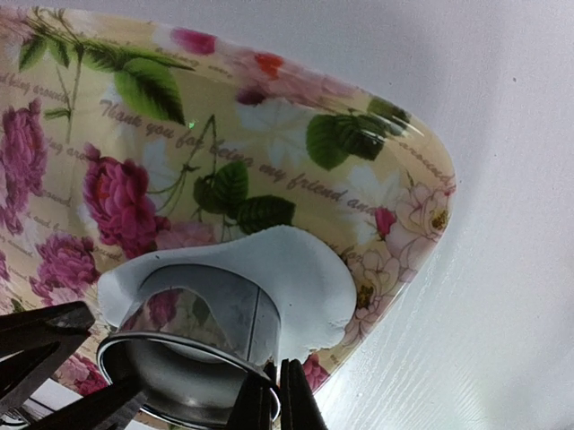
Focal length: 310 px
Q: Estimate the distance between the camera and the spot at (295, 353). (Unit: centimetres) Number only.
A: 11
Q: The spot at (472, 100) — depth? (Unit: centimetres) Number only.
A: 7
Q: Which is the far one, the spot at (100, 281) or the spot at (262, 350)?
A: spot at (100, 281)
